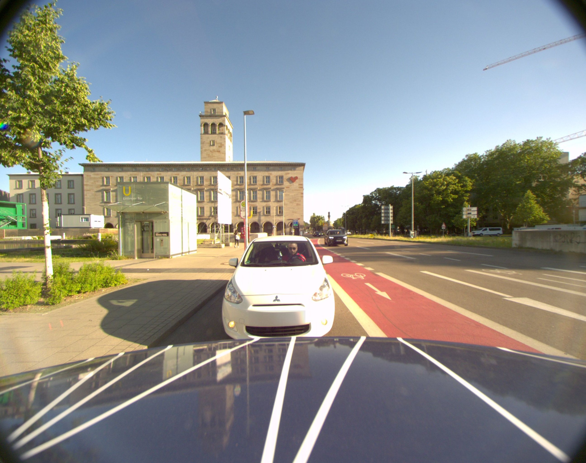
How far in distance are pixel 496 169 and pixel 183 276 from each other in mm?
80904

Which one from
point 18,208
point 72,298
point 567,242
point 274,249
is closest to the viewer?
point 274,249

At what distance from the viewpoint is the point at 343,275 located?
25.2 feet

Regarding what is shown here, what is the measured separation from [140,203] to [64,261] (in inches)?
196

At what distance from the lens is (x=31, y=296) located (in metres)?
4.28

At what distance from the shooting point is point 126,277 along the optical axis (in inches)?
285

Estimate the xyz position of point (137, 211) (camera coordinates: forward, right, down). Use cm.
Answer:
(1084, -824, -119)

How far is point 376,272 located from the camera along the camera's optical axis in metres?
7.96

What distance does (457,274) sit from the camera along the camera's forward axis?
23.8 feet

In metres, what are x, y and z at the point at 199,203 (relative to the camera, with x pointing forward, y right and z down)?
(55.58, -25.51, -8.12)

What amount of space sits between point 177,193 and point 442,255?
629 inches

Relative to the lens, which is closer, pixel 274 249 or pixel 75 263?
pixel 274 249

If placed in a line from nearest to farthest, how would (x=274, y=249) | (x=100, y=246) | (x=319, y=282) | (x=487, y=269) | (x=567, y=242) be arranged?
(x=319, y=282) → (x=274, y=249) → (x=487, y=269) → (x=567, y=242) → (x=100, y=246)

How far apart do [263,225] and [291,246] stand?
173 ft

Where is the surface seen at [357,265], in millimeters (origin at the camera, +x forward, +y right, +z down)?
(9525, 2927, 1477)

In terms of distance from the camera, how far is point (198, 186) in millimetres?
55424

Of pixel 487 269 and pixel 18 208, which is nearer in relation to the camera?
pixel 487 269

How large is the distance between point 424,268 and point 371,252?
6.10 meters

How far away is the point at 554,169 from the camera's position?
52.1 meters

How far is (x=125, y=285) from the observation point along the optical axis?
6.24 m

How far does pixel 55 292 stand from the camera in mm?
4561

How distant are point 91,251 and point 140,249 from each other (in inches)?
191

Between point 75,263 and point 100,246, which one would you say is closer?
point 75,263
